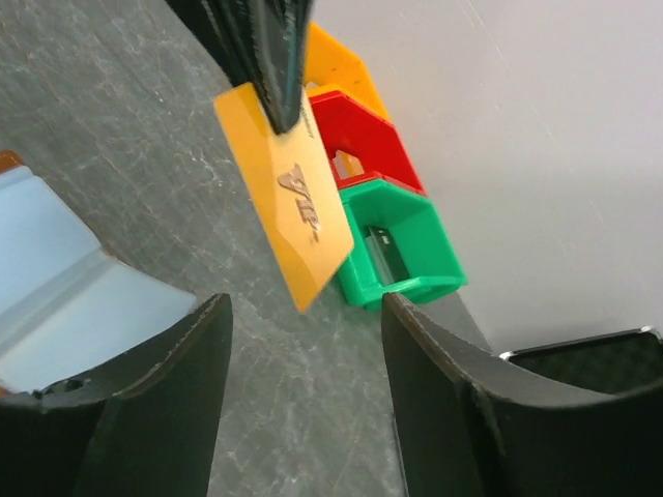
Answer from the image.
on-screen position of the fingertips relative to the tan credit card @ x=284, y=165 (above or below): below
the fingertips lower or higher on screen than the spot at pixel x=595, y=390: higher
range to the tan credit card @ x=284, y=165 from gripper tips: 0.054 m
